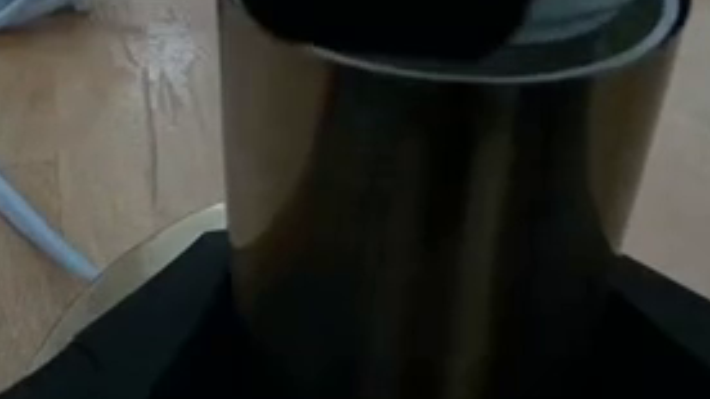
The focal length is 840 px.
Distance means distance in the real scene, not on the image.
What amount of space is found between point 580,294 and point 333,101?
3.1 cm

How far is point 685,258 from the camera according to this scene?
17.2cm

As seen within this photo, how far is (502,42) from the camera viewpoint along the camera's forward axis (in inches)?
2.41

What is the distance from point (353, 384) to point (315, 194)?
0.065ft

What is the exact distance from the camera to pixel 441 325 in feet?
0.24

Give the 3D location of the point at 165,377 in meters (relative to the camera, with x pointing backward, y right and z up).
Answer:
(-0.069, -0.016, -0.014)

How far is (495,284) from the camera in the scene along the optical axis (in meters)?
0.07

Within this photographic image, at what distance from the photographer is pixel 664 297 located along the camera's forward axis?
0.286 ft

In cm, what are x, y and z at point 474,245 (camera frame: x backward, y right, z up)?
(-6.9, 1.0, -0.4)

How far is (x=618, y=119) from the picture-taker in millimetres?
66

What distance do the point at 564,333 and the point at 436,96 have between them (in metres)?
0.03

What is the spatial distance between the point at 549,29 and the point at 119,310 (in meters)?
0.05

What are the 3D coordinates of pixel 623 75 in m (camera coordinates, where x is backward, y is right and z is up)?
(-0.063, 0.020, 0.009)

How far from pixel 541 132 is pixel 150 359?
38mm

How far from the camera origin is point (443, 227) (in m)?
0.07

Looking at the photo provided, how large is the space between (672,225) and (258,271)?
5.05 inches

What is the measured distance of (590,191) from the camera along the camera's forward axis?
0.228 ft

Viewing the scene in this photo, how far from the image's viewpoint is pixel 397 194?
0.217ft
